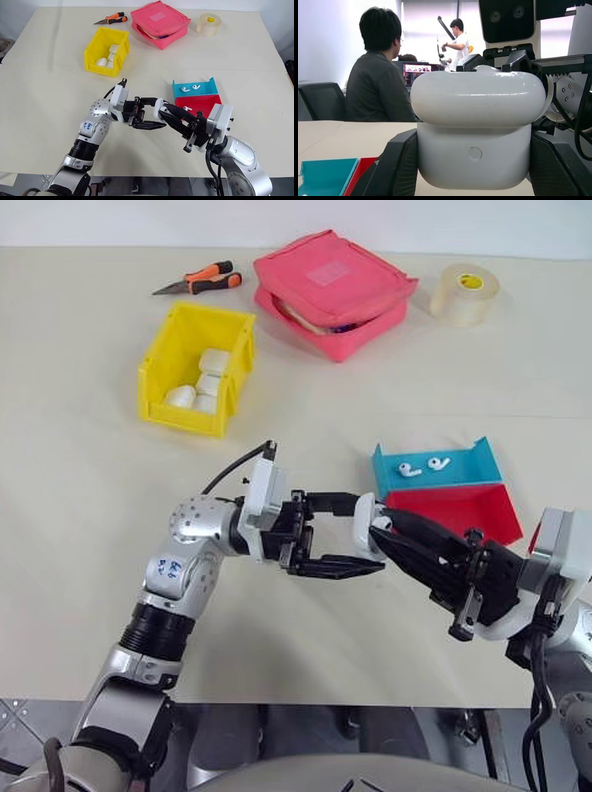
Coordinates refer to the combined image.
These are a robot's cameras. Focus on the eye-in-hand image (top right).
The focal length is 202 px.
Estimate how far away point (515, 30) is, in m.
0.156
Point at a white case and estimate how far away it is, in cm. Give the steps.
Pixel: (475, 133)
Opposite edges: (417, 128), (531, 128)
Size in the image = 531 − 417 = 114 px
Actual size ≈ 5.0 cm
Distance = focal length × actual size ÷ size in the image = 202 × 5.0 ÷ 114 = 8.9 cm
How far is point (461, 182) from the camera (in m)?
0.087
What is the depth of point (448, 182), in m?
0.088
